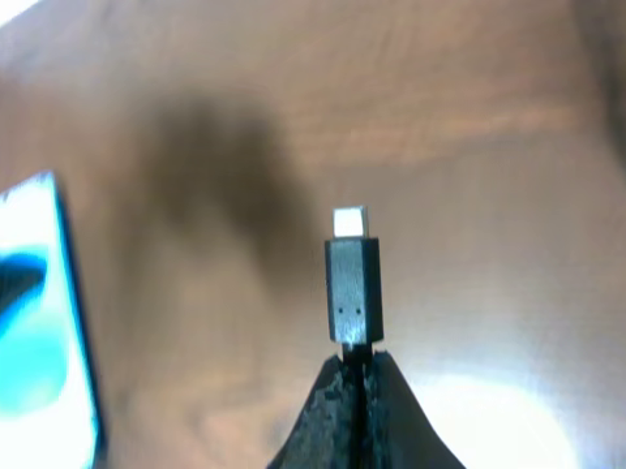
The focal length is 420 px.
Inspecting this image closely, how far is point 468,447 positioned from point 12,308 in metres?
0.278

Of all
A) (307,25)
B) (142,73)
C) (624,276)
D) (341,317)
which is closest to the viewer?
(341,317)

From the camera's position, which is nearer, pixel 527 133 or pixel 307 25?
pixel 527 133

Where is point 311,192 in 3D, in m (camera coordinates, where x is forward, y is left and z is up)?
(0.352, 0.001, 0.035)

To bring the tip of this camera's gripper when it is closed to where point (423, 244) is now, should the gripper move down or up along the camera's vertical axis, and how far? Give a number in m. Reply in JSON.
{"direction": "up", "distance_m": 0.027}

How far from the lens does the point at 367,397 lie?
72 mm

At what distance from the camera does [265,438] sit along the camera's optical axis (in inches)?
13.98

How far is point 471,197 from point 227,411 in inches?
10.87

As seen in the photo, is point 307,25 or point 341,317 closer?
point 341,317

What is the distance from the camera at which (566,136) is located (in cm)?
25.0

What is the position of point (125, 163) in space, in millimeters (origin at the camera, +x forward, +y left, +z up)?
(494, 210, 80)

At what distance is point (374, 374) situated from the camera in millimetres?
79

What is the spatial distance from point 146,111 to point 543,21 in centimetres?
40.0

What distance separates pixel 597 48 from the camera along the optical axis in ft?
0.801

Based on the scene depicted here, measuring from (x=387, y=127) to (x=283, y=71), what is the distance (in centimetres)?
12.2

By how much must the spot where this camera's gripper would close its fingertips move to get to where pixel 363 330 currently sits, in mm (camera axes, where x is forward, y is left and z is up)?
(-8, -3, 15)

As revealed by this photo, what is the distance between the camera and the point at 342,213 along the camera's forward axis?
0.093m

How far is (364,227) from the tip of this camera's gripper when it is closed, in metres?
0.036

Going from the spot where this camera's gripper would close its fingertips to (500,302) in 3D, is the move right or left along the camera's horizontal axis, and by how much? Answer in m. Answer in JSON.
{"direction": "right", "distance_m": 0.113}

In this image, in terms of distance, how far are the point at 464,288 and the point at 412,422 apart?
23.1 cm

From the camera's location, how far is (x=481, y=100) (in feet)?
0.922

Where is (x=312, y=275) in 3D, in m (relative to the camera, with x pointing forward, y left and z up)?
(0.344, 0.000, -0.033)

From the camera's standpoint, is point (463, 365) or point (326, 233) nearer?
point (463, 365)

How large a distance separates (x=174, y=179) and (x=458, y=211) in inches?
11.62

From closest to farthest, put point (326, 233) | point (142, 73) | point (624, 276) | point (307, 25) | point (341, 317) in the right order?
point (341, 317) → point (624, 276) → point (326, 233) → point (307, 25) → point (142, 73)

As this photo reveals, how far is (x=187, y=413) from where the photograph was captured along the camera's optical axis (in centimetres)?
40.7

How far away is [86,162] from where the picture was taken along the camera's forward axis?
539 mm
